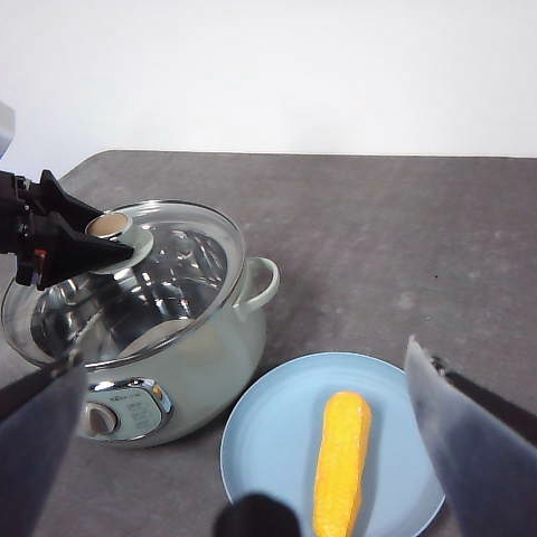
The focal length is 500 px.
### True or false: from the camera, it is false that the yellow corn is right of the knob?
false

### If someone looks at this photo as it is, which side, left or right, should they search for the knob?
left

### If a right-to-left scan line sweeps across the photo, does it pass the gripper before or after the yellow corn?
after

